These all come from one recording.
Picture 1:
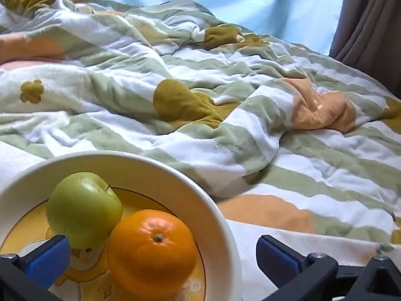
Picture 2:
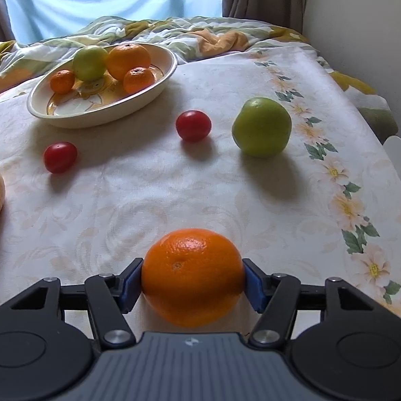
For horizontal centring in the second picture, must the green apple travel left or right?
left
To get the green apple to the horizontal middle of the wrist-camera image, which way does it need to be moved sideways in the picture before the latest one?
right
